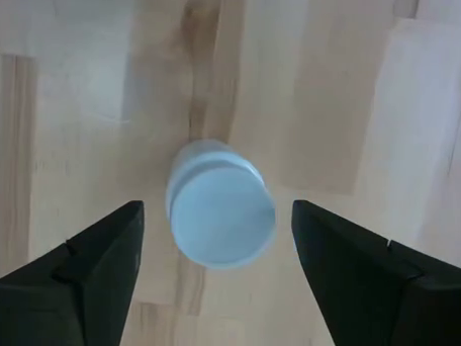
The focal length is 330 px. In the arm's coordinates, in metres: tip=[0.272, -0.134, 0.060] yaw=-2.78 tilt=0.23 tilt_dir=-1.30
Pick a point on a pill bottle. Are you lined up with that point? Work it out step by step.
Pill bottle: at (218, 215)
Going straight down, the gripper lands at: (226, 218)
Gap right in the image ≈ -0.002 m
Gap up in the image ≈ 0.002 m
Image right, in the arm's axes = (cos(yaw), sin(yaw)) = (cos(-2.78), sin(-2.78)) = (-0.935, -0.354)
Image up, in the arm's axes = (-sin(yaw), cos(yaw)) = (0.354, -0.935)
Move = gap right × image right + gap up × image up = -0.002 × (-0.935, -0.354) + 0.002 × (0.354, -0.935) = (0.003, -0.001) m
New position = tip + move = (0.272, -0.134) + (0.003, -0.001) = (0.275, -0.135) m
Distance to move = √(0.003² + (-0.001)²) = 0.003 m
Lined up (within 0.02 m)? 0.003 < 0.02, so yes
